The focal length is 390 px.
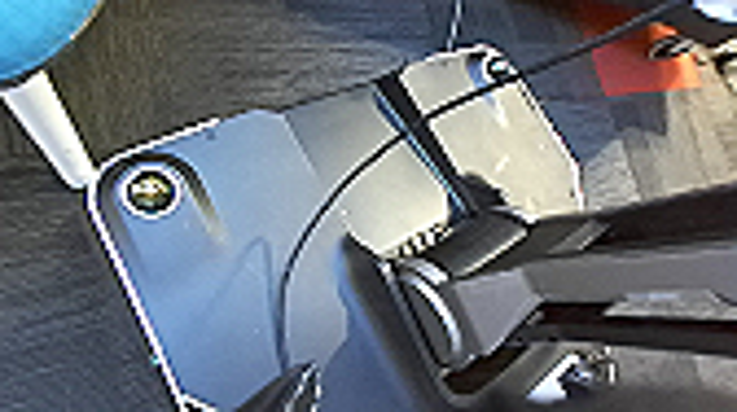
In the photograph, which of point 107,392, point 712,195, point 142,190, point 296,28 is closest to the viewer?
point 712,195

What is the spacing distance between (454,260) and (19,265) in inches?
23.35

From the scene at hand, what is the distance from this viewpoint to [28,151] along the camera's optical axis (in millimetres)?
575

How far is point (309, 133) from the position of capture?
54.2 centimetres

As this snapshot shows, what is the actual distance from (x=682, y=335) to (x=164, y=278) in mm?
423

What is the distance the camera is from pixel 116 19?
0.674 m

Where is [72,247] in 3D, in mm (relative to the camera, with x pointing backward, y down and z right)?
(-577, 45, -429)

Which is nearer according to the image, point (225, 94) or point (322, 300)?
point (322, 300)

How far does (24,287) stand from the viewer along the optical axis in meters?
0.545

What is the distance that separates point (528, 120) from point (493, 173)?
0.145 meters

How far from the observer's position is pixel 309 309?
430 mm

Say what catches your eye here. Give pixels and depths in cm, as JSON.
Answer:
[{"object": "blue sofa", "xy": [32, 32], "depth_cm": 28.2}]

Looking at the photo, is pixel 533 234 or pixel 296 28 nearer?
pixel 533 234

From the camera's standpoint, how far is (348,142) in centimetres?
55.8

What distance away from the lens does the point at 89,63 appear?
0.641m

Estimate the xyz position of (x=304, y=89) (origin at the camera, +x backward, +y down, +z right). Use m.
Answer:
(-0.804, -0.260, -0.119)

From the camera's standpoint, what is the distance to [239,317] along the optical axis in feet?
1.315

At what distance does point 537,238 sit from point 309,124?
330mm
